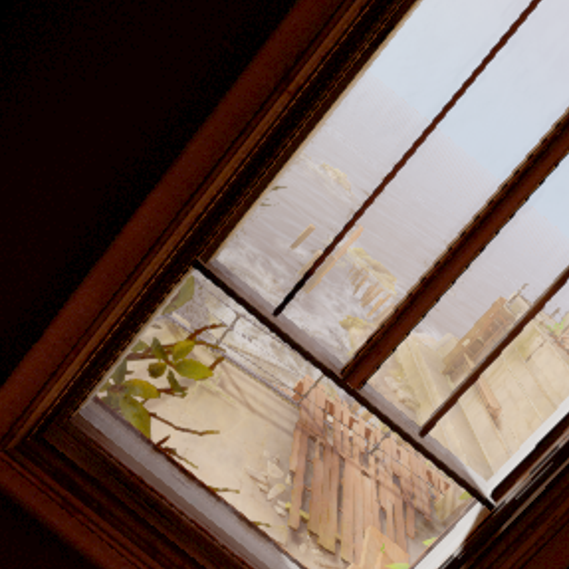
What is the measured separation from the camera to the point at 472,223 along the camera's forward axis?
4.87 feet

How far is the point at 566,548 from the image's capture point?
1.49 meters

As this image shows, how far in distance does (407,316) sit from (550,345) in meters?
31.3

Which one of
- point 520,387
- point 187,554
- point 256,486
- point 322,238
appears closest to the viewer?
point 187,554

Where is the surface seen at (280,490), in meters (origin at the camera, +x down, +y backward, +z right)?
(3.46, -11.62, 0.05)

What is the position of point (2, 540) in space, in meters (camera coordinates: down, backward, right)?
(0.64, -1.90, -0.70)

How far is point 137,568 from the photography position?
69.2 inches

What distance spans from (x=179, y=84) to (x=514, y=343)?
33474 millimetres

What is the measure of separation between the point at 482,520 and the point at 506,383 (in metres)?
31.8

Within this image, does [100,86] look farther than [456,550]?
No

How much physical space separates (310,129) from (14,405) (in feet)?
3.24

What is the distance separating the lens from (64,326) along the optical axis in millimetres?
1649

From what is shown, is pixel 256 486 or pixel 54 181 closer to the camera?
pixel 54 181

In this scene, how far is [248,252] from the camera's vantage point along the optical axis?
139ft

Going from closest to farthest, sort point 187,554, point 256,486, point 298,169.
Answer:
point 187,554, point 256,486, point 298,169

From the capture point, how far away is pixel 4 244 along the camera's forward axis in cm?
169

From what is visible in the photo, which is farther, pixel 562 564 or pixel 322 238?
pixel 322 238

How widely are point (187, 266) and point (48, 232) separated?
13.2 inches

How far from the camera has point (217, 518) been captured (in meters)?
1.90

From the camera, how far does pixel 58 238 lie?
1.65m

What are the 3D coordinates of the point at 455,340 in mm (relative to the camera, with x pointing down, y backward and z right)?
(3790, -44382, 12273)

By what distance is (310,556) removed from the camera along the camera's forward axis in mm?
10880

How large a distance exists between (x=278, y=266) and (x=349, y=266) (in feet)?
32.6
